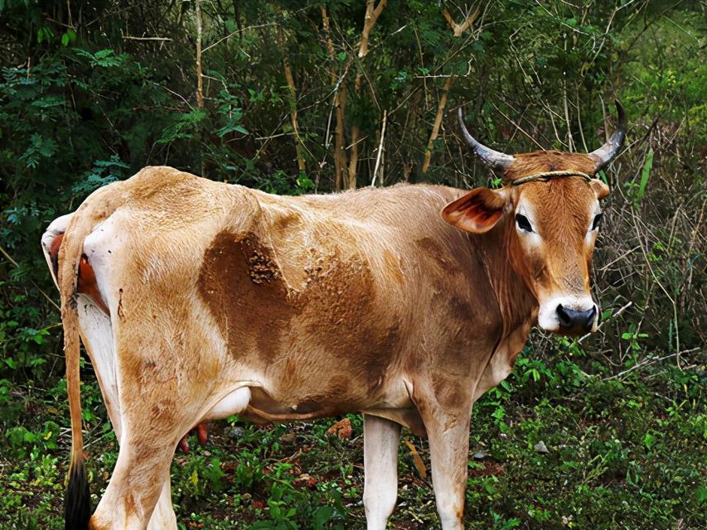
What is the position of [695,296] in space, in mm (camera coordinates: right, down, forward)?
(2860, 267, 8280)

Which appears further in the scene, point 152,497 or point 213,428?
point 213,428

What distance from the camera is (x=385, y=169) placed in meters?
8.06

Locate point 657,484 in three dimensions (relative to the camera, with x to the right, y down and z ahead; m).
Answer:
(1.90, 1.37, 6.20)

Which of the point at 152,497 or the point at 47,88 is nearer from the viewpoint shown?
the point at 152,497

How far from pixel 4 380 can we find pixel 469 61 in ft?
13.4

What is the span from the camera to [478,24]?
772cm

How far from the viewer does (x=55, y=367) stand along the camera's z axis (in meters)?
7.28

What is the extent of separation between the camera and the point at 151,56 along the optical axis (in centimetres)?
781

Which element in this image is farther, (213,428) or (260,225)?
(213,428)

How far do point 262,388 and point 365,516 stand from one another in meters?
1.56

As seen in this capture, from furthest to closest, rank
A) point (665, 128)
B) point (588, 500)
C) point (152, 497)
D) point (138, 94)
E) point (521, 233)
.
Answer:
point (665, 128) → point (138, 94) → point (588, 500) → point (521, 233) → point (152, 497)

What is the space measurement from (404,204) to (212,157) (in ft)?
8.42

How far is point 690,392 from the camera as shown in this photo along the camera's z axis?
7548mm

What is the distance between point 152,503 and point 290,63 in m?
4.55

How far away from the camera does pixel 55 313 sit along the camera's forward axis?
23.6ft

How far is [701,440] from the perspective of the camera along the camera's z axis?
6.95m

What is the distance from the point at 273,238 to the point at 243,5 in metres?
3.44

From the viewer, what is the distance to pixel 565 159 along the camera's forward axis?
4.94 metres

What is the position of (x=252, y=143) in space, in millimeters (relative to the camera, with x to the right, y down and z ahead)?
(-829, -996, 8146)

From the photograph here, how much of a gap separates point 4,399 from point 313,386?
10.3ft

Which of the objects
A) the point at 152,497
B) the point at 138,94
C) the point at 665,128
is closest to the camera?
the point at 152,497

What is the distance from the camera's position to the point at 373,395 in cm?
478
